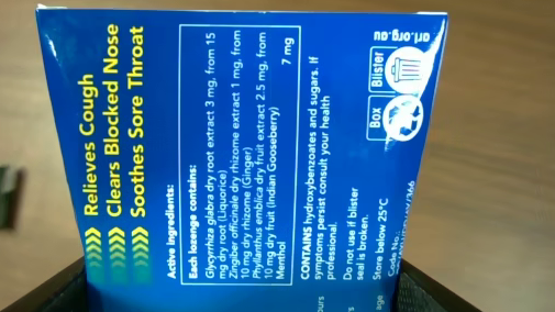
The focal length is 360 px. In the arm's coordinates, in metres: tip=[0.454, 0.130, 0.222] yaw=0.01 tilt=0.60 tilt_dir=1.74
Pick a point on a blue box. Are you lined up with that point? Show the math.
Blue box: at (243, 117)
Spot straight below the gripper: (249, 266)
Error right in the picture: about 0.001 m
Error up in the picture: about 0.036 m
Picture right, in the arm's axes = (cos(yaw), sin(yaw)) = (cos(0.01), sin(0.01)) = (1.000, 0.010)
Picture up, in the arm's axes = (-sin(yaw), cos(yaw)) = (-0.010, 1.000)
Move = error right * picture right + error up * picture up = 0.001 * (1.000, 0.010) + 0.036 * (-0.010, 1.000) = (0.001, 0.036) m
Target = tip + move = (0.454, 0.130) + (0.001, 0.036) = (0.455, 0.166) m
Length of the move = sqrt(0.001^2 + 0.036^2) = 0.036 m
Lined up (within 0.02 m)? 0.036 >= 0.02, so no
